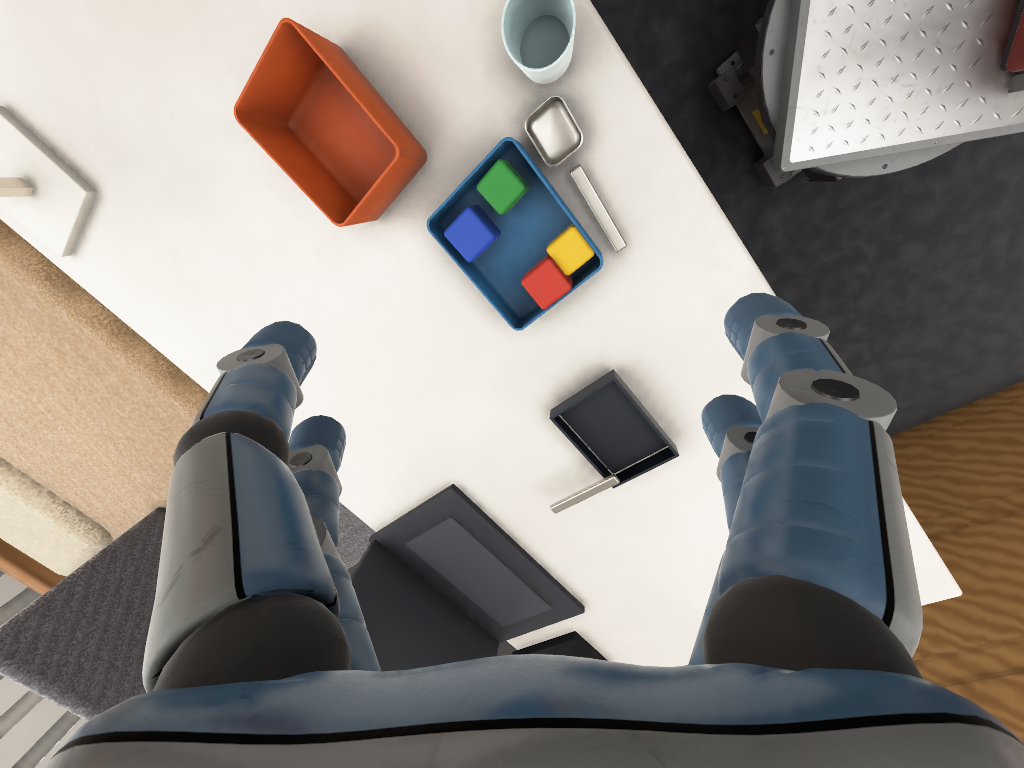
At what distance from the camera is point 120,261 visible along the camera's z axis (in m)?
0.525

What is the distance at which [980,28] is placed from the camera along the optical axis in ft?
2.049

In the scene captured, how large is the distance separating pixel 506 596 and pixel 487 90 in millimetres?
733

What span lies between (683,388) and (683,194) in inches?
8.58

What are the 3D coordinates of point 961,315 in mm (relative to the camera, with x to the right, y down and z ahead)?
(1224, -186, 1058)

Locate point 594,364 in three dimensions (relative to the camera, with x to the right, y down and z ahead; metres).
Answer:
(0.102, -0.024, 0.482)

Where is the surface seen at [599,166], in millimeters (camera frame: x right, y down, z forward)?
(87, -215, 385)

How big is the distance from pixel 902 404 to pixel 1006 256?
0.442 meters

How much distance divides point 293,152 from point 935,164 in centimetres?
136.8

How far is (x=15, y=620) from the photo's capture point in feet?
2.549

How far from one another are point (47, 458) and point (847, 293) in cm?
220.1

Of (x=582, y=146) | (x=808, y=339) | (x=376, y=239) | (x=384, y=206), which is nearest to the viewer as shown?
(x=808, y=339)

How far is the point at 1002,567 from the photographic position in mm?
862

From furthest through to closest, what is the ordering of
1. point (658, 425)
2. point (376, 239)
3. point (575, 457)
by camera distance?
1. point (575, 457)
2. point (658, 425)
3. point (376, 239)

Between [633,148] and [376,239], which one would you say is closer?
[633,148]

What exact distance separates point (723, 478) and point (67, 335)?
122.4 cm

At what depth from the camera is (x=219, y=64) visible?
39.8 cm

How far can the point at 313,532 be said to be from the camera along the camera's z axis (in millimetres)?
60

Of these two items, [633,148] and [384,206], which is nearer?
[633,148]

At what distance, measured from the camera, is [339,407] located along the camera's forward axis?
57.9cm

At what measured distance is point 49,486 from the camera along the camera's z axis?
3.550 ft

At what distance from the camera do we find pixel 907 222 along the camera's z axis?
984mm

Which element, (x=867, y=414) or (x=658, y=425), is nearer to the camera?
(x=867, y=414)
